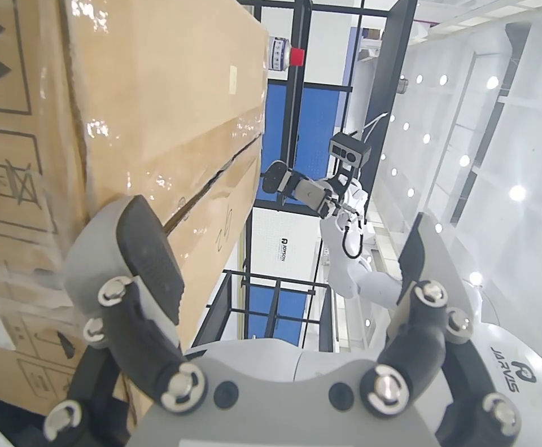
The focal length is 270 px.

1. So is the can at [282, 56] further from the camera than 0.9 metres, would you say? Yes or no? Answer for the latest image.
No
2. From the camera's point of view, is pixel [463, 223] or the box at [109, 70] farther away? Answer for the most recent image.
My answer is pixel [463, 223].
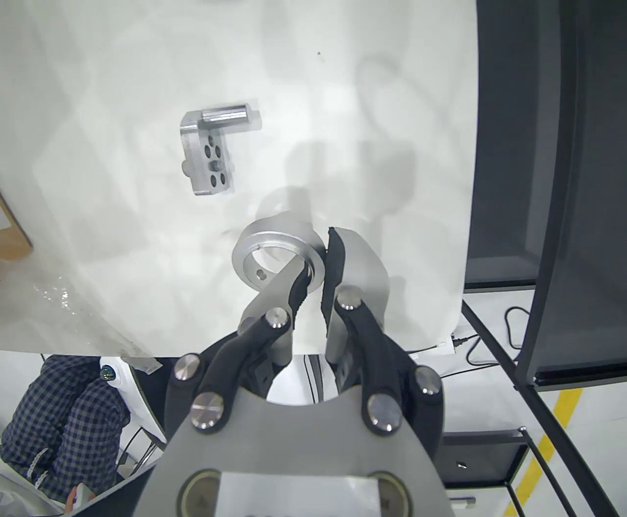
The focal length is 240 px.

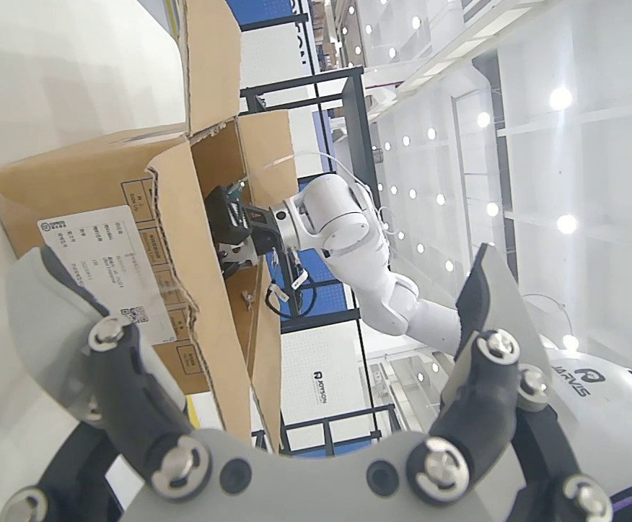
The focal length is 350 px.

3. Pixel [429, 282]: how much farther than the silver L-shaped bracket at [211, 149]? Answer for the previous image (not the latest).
Just about 0.026 metres.
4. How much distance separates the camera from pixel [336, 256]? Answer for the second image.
I'd say 0.108 metres.
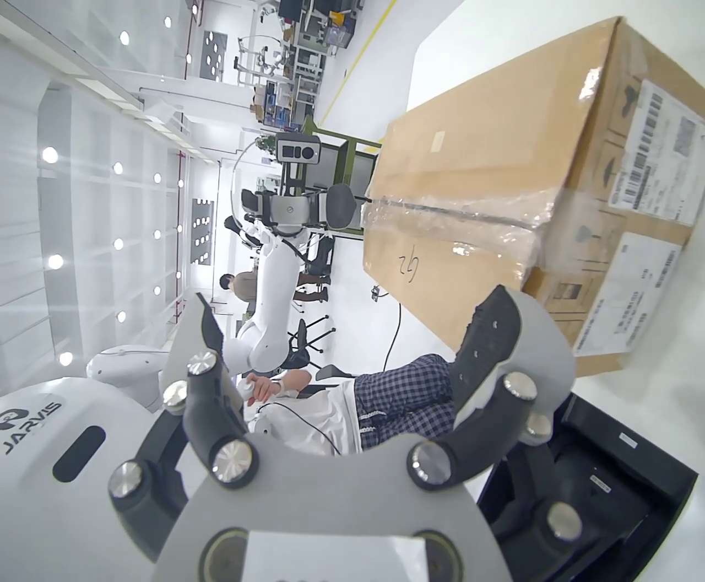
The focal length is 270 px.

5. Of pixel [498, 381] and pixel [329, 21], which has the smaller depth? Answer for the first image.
That would be pixel [498, 381].
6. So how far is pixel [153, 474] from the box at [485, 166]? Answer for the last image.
Best guess: 0.259 metres.
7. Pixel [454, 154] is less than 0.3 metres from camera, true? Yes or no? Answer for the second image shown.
Yes
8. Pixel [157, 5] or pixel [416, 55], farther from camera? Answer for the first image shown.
The more distant is pixel [416, 55].
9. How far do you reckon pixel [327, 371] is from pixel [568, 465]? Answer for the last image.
Straight line: 0.857 metres.
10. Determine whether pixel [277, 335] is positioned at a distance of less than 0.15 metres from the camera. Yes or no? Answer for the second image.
Yes
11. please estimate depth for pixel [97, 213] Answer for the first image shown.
The depth is 0.084 metres.
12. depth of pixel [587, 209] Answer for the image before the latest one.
About 4.117 metres.
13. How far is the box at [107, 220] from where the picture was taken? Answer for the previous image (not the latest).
Depth: 0.247 metres.
